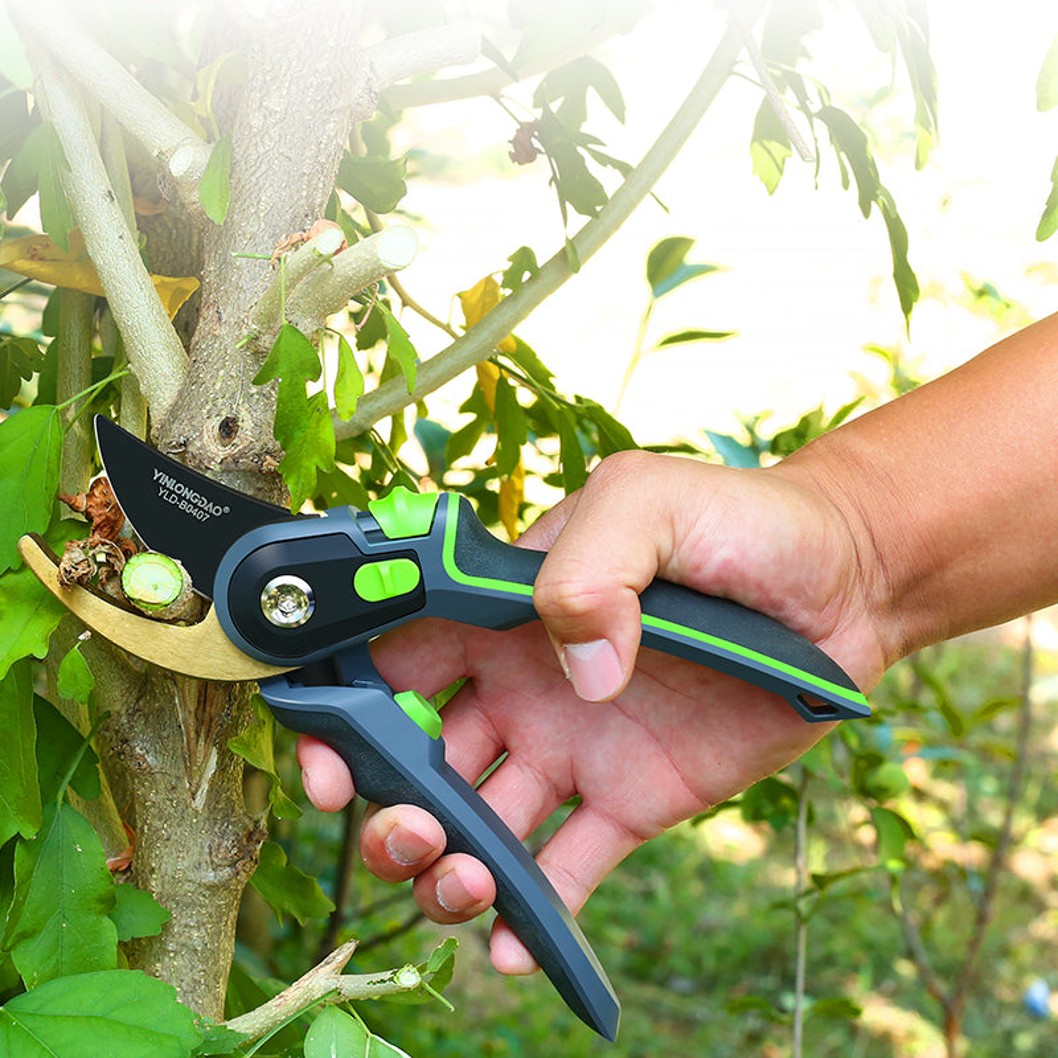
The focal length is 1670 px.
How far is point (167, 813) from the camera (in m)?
0.434
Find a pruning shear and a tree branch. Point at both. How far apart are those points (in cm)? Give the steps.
Pruning shear: at (384, 587), depth: about 43.8 cm
Tree branch: at (111, 242), depth: about 40.8 cm
Gap in the image plane: about 10.7 cm
Depth gap = 43.8 - 40.8 = 3.0 cm
Total distance = sqrt(gap in the image plane^2 + depth gap^2) = sqrt(10.7^2 + 3.0^2) = 11.1 cm
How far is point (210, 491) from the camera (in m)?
0.418
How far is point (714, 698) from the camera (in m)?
0.523
